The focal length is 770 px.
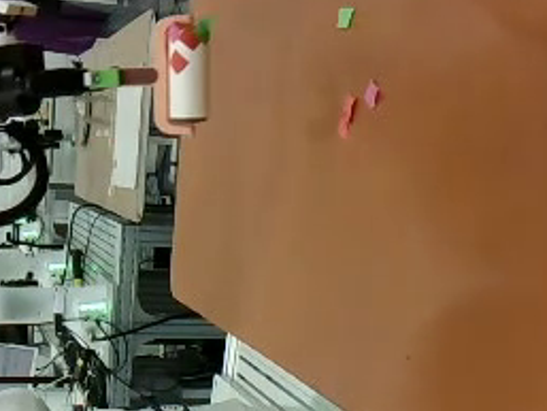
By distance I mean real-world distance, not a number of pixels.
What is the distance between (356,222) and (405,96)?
14.5 cm

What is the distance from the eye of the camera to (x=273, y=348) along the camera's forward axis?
37.59 inches

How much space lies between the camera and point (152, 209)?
86.02 inches

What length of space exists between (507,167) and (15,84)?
0.590 meters

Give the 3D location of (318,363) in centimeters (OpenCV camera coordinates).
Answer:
(5.2, 17.1, 83.7)

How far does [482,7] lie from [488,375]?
0.291 m

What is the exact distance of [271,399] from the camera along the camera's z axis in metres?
1.101

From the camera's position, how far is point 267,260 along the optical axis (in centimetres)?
100.4

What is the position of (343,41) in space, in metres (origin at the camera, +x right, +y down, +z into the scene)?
(0.081, -0.181, 0.842)

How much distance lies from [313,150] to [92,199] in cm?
184.5

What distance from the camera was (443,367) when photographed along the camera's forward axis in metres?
0.622

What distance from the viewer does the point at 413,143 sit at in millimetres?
697

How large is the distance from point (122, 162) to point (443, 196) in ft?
5.912

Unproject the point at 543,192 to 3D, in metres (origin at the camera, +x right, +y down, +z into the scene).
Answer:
(0.193, -0.012, 0.528)

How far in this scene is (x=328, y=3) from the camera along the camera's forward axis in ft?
2.881

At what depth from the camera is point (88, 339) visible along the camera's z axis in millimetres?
2352

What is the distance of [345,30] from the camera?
2.744 ft

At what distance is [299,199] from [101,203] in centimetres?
168.4
